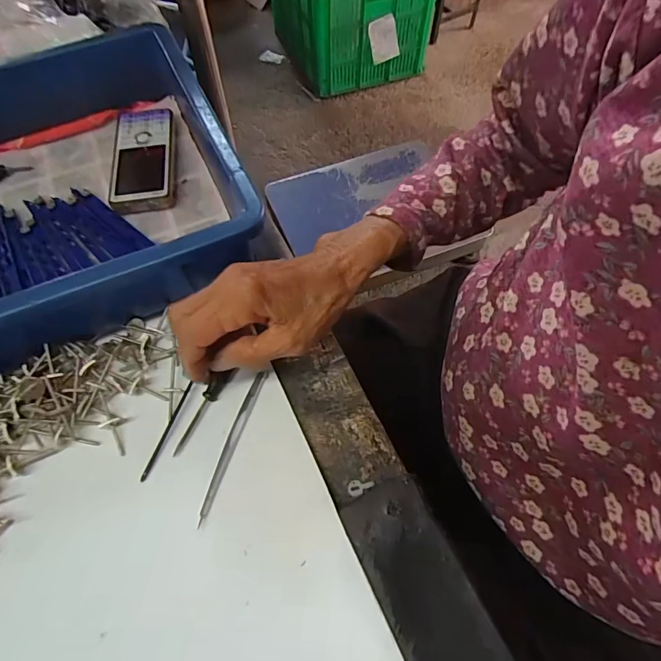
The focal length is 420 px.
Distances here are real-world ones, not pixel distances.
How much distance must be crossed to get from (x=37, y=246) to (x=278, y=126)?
4.722 ft

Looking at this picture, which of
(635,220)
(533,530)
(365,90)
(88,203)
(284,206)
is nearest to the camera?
(635,220)

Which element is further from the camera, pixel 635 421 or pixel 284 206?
pixel 284 206

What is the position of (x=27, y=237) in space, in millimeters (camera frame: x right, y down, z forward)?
(-267, -82, 372)

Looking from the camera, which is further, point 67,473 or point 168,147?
point 168,147

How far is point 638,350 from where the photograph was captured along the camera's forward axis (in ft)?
0.60

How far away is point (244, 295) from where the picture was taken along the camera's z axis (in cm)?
23.3

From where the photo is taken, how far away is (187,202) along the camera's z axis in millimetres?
396

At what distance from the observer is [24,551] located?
26.6 cm

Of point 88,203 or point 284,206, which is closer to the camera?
point 88,203

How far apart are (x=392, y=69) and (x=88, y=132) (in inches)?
62.89

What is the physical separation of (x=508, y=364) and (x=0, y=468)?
33.2 cm

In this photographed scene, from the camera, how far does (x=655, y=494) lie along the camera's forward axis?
19.5cm

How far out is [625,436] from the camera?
20.3cm

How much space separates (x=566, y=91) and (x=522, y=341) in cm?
13.2

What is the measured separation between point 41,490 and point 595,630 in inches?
14.87

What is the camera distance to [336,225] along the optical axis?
1127 millimetres

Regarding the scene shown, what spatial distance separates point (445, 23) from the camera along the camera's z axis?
185.0 centimetres

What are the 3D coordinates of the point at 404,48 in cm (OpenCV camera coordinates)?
(28.9, -110.4, 165.4)

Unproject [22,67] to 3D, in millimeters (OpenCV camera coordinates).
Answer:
(-291, -248, 399)

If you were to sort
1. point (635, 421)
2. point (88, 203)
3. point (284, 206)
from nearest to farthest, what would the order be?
point (635, 421) → point (88, 203) → point (284, 206)

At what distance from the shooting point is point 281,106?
5.518 feet

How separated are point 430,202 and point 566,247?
0.385 feet
